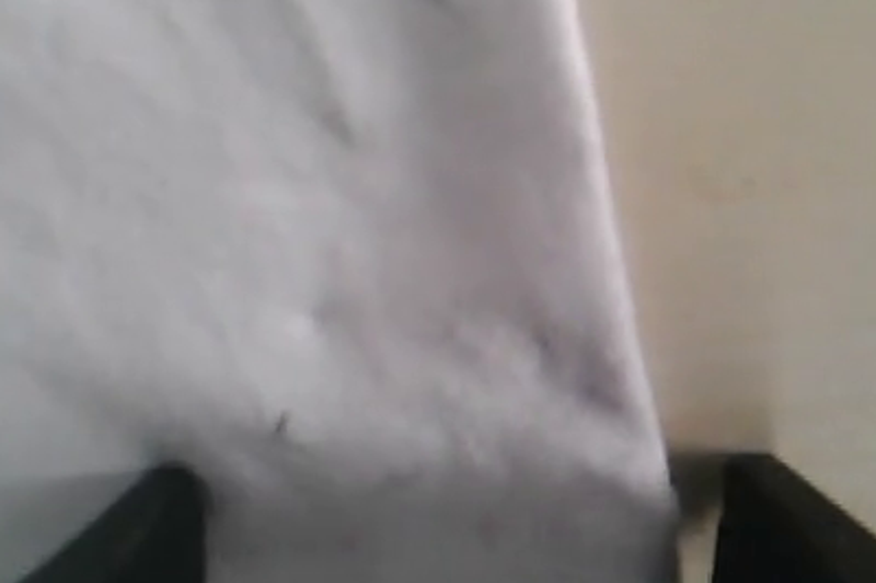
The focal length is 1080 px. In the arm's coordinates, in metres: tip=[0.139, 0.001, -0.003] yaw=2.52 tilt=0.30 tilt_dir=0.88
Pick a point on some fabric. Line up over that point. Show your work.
Fabric: pixel (185, 141)
Going straight down, the gripper lands at: (473, 502)
Gap right in the picture ≈ -0.027 m
Gap up in the picture ≈ 0.048 m
Picture right, in the arm's axes = (cos(yaw), sin(yaw)) = (cos(2.52), sin(2.52)) = (-0.813, 0.582)
Picture up, in the arm's axes = (-sin(yaw), cos(yaw)) = (-0.582, -0.813)
Move = gap right × picture right + gap up × picture up = -0.027 × (-0.813, 0.582) + 0.048 × (-0.582, -0.813) = (-0.006, -0.055) m
Goal = tip + move = (0.139, 0.001) + (-0.006, -0.055) = (0.133, -0.054) m
Length of the move = √((-0.006)² + (-0.055)²) = 0.055 m
Lined up before moving (within 0.02 m)? 0.055 ≥ 0.02, so no
